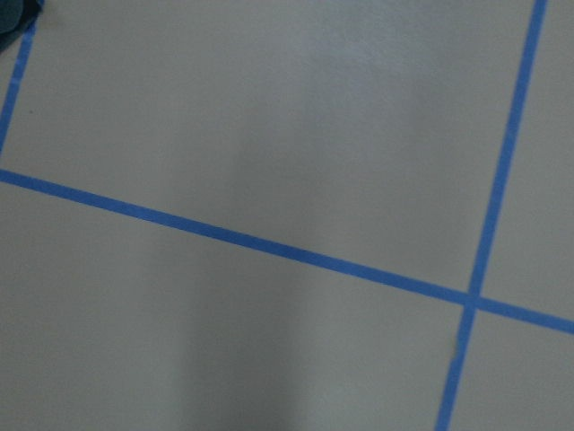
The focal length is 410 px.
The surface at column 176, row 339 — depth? About 0.329 m.
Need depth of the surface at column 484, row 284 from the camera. About 0.320 m.
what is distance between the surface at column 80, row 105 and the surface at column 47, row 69 About 0.042 m.
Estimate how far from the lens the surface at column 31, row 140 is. About 0.341 m.
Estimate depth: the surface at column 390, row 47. About 0.329 m.
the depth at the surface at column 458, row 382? About 0.318 m.
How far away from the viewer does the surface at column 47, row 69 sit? About 0.343 m.
